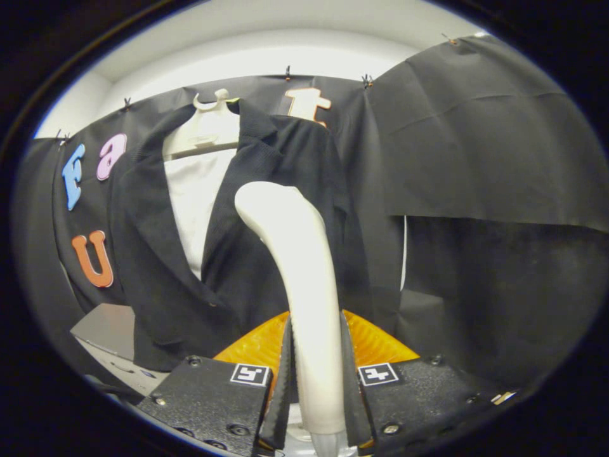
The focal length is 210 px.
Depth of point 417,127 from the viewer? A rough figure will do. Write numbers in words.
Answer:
twenty-two inches
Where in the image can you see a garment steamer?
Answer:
304,286
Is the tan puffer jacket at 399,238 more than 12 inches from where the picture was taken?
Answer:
no tan puffer jacket in view
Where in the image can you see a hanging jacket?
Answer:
233,241
